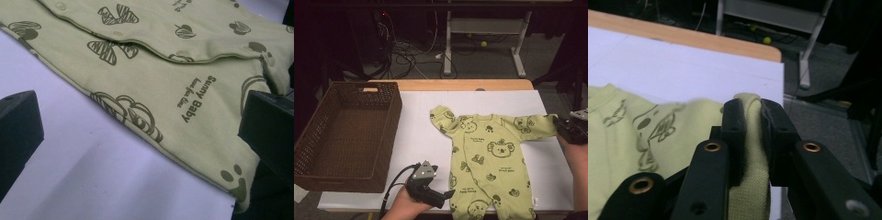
Question: How distant is pixel [290, 46] from pixel [120, 101] in cm?
Answer: 20.7 cm

Question: From this vantage point, how far off is the leg at [194, 113] in cm?
Answer: 15.4 cm

Question: Calculate the distance from the leg at [194, 113] to pixel [17, 149]. (Unit: cm)
Answer: 12.0 cm

